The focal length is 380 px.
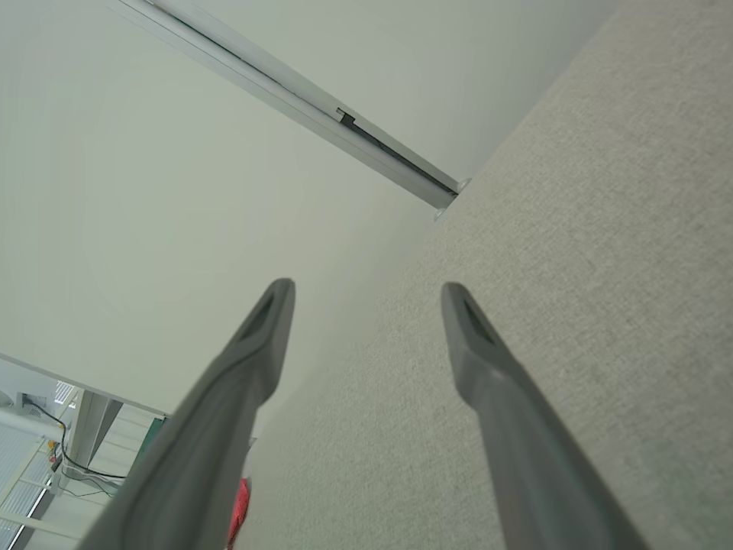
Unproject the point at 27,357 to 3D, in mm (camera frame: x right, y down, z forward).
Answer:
(-922, 226, 993)

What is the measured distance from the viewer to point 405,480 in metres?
0.248

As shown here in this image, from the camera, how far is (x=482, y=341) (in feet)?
0.269

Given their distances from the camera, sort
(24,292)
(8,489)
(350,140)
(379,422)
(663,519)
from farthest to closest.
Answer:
(8,489) → (24,292) → (350,140) → (379,422) → (663,519)

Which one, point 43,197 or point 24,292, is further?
point 24,292

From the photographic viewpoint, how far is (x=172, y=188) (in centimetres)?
70.4

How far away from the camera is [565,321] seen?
0.645 ft

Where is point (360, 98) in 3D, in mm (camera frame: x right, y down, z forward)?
(-11, -291, 608)

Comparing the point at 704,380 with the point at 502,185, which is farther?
the point at 502,185

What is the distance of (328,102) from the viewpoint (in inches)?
24.25

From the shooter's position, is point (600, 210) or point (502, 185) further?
point (502, 185)

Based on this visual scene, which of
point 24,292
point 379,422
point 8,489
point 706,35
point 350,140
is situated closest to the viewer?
point 706,35

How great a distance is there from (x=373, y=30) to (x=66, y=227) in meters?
0.716

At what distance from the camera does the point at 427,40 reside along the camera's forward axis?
1.823 feet

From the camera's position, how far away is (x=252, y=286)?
0.838 metres

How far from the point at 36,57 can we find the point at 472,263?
76.8 cm

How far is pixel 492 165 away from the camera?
1.236ft

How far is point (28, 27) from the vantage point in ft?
1.826

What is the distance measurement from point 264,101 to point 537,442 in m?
0.664

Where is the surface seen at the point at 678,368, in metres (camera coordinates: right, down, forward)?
(0.123, 0.037, 0.142)

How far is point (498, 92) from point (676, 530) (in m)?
0.623

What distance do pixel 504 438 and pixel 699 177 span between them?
0.183 metres

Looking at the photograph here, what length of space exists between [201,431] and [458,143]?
2.195ft
